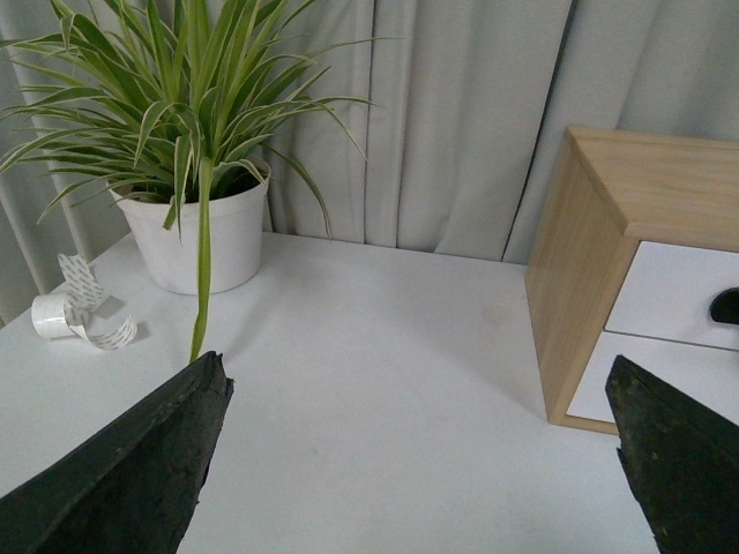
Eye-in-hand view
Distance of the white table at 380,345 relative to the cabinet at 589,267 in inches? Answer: 9.2
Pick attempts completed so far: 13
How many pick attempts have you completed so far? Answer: I have completed 13 pick attempts so far.
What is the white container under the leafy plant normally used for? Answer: It is normally used for holding soil and growing a plant.
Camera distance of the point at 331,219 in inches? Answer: 27.0
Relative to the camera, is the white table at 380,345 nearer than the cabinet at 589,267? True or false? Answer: False
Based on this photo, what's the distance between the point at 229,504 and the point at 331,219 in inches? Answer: 16.9
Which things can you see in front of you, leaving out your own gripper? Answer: I can see a potted plant with striped leaves, a partly unrolled white strip with printed marks, a wooden cabinet with white drawers, a white table and grey curtains.
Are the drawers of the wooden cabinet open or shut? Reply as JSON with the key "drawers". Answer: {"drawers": "shut"}
